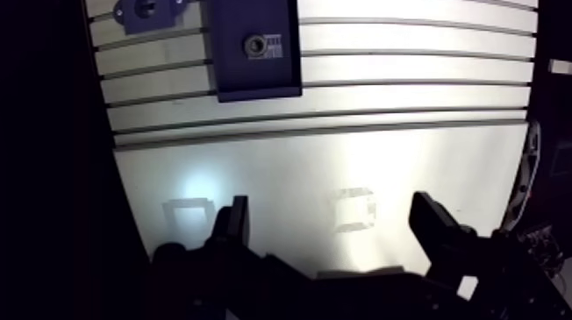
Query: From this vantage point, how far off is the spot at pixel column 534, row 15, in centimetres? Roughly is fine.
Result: 47 centimetres
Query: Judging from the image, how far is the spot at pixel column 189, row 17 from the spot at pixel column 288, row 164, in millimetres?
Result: 285 millimetres
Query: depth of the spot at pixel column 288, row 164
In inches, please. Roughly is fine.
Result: 22 inches
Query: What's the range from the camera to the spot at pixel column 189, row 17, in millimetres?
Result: 456 millimetres
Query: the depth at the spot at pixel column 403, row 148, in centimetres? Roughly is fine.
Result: 56 centimetres
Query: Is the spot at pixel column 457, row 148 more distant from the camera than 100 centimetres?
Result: no
